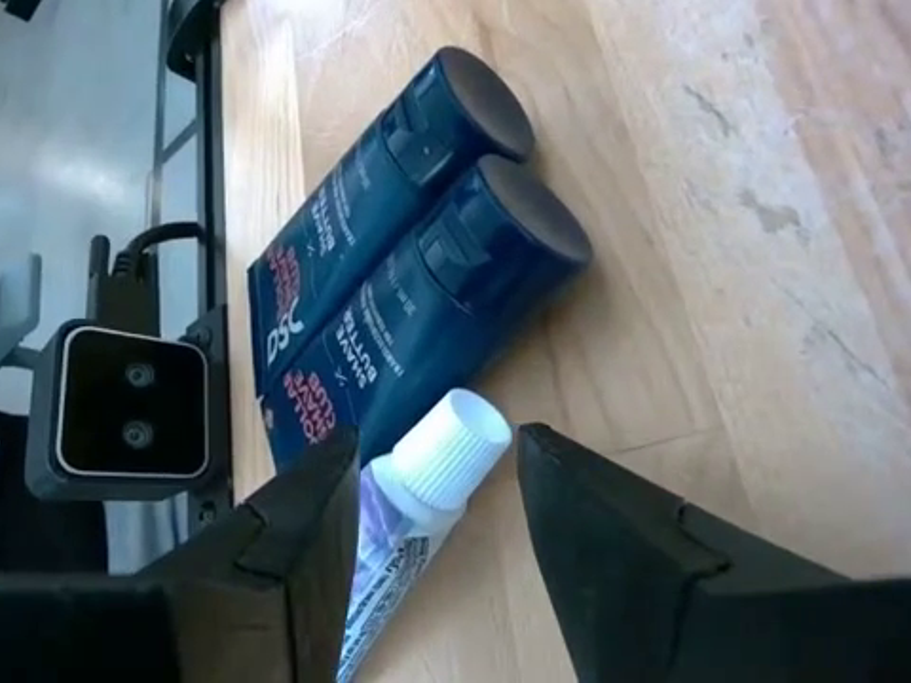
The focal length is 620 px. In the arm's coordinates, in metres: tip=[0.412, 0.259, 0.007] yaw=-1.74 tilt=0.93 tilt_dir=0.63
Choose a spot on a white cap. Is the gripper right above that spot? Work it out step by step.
White cap: at (456, 441)
Going straight down, the gripper lands at: (453, 450)
Gap right in the picture ≈ 0.001 m
Gap up in the picture ≈ 0.002 m
Picture right, in the arm's axes = (cos(yaw), sin(yaw)) = (cos(-1.74), sin(-1.74)) = (-0.168, -0.986)
Picture up, in the arm's axes = (-sin(yaw), cos(yaw)) = (0.986, -0.168)
Move = gap right × picture right + gap up × picture up = 0.001 × (-0.168, -0.986) + 0.002 × (0.986, -0.168) = (0.002, -0.001) m
Target = tip + move = (0.412, 0.259) + (0.002, -0.001) = (0.414, 0.258) m
Length of the move = √(0.002² + (-0.001)²) = 0.002 m
Lined up (within 0.02 m)? 0.002 < 0.02, so yes
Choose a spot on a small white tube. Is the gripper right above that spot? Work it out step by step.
Small white tube: at (405, 513)
Going straight down, the gripper lands at: (453, 450)
Gap right in the picture ≈ -0.010 m
Gap up in the picture ≈ -0.011 m
Picture right, in the arm's axes = (cos(yaw), sin(yaw)) = (cos(-1.74), sin(-1.74)) = (-0.168, -0.986)
Picture up, in the arm's axes = (-sin(yaw), cos(yaw)) = (0.986, -0.168)
Move = gap right × picture right + gap up × picture up = -0.010 × (-0.168, -0.986) + (-0.011) × (0.986, -0.168) = (-0.009, 0.012) m
Target = tip + move = (0.412, 0.259) + (-0.009, 0.012) = (0.403, 0.271) m
Length of the move = √((-0.009)² + 0.012²) = 0.015 m
Lined up (within 0.02 m)? 0.015 < 0.02, so yes
